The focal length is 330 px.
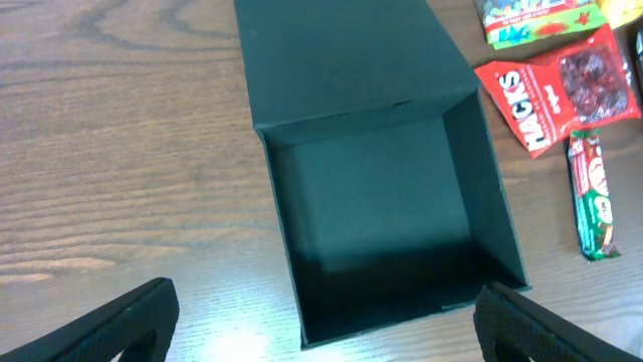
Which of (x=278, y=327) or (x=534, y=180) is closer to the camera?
(x=278, y=327)

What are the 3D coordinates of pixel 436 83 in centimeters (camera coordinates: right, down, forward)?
(9.8, -8.5, 28.5)

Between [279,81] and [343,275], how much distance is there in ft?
0.664

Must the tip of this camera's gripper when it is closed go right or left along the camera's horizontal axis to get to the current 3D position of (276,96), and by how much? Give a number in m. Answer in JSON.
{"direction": "left", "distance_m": 0.040}

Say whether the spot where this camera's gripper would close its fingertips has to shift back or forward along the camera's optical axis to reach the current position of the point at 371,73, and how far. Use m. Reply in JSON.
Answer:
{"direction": "forward", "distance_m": 0.197}

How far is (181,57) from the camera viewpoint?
1.151ft

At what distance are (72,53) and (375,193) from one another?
355mm

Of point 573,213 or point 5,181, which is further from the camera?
point 573,213

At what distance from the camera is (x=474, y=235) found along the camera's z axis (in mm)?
345

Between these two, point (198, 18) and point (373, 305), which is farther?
point (198, 18)

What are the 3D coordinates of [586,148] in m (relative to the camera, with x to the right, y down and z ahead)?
(0.284, -0.035, 0.350)

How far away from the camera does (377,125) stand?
338mm

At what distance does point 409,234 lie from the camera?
350 millimetres

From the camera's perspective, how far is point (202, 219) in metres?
0.338

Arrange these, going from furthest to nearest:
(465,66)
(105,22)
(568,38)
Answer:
(568,38)
(105,22)
(465,66)

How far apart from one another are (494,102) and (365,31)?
158mm

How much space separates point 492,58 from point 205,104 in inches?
12.90

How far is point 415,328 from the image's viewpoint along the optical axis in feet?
1.126

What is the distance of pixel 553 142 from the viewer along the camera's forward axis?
1.133ft

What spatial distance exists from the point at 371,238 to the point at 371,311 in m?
0.073

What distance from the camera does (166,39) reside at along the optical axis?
35.2 cm

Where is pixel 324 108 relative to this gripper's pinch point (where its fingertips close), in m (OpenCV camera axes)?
(0.001, -0.095, 0.181)

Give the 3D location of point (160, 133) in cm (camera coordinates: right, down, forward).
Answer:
(-17.3, -5.0, 34.3)

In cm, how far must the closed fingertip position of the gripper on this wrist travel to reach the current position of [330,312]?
26.2

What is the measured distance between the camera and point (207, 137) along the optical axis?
0.345 m

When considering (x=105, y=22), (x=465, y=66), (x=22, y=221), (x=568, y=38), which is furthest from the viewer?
(x=568, y=38)

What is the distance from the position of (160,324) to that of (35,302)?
346mm
